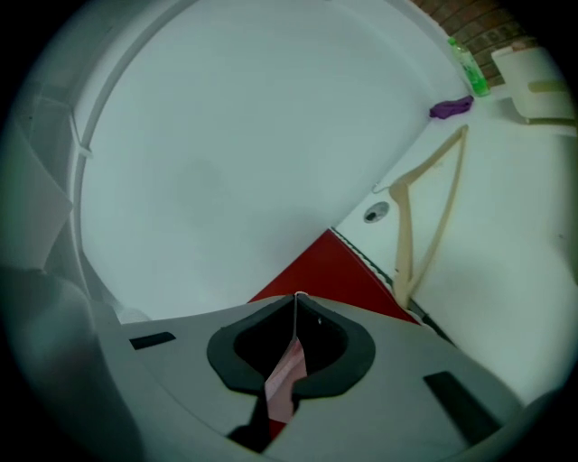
Q1. Please report the distance between the lens and the surface at (200,161). Reply in plain English.
A1. The surface at (200,161) sits about 13.6 in away.

Q2. How far away does the surface at (283,130) sit from the point where this was shot? Reply in plain English.
A2. Its depth is about 13.2 in.

Q3. Depth reading at the surface at (374,293)? Reply in plain English.
A3. Roughly 6.6 in.

Q4. Q: distance between the surface at (312,206) and the surface at (283,130)? Reply in plain English.
A4. 9.4 in or so.

Q5. What distance is the surface at (193,146) from the camera at? Reply in plain English.
A5. Approximately 12.9 in.

Q6. For the log: distance between the surface at (374,293) and the surface at (200,161)? Reply in plain English.
A6. I get 21.1 in.

